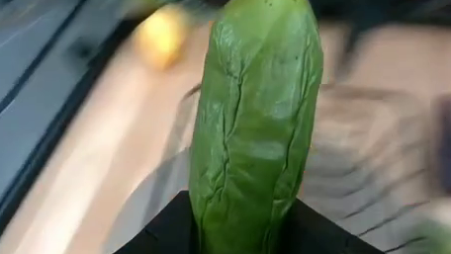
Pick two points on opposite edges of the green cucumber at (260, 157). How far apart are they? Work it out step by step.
Real size ≈ 3.1 cm
Edges: (190, 146), (305, 165)
Apparent size = √((305 - 190)² + (165 - 146)²) = 117 px
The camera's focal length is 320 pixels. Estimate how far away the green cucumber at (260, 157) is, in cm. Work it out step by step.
Distance from the camera = focal length × real size / apparent size = 320 × 3.1 / 117 = 8.5 cm
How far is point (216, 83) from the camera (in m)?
0.08
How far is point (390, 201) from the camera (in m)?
0.39
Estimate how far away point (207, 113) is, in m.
0.08
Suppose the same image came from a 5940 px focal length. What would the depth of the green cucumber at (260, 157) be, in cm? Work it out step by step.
Distance from the camera = focal length × real size / apparent size = 5940 × 3.1 / 117 = 157.4 cm
